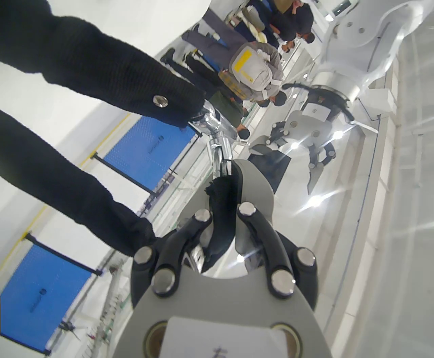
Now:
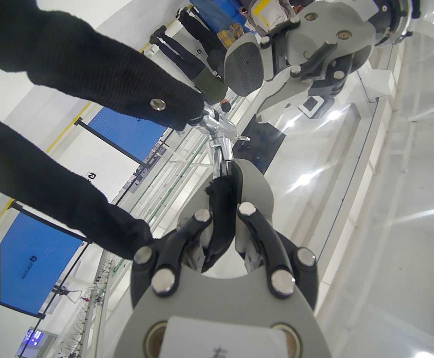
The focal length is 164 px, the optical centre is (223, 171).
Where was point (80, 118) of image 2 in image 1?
[96, 153]
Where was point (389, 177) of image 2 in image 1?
[403, 193]
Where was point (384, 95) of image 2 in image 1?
[385, 112]
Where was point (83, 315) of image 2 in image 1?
[88, 354]
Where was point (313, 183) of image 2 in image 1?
[324, 205]
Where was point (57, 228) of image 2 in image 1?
[67, 259]
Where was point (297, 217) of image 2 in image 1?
[312, 241]
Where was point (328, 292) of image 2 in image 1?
[353, 324]
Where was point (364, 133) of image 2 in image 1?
[370, 150]
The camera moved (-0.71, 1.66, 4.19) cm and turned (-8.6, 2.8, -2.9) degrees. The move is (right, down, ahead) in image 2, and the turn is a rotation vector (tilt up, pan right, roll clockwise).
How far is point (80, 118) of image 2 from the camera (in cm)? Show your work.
In image 1: (96, 153)
Lens distortion: too large to triangulate
Depth: about 215.5 cm
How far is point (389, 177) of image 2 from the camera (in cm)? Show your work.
In image 1: (403, 193)
Lens distortion: too large to triangulate
Depth: about 272.8 cm
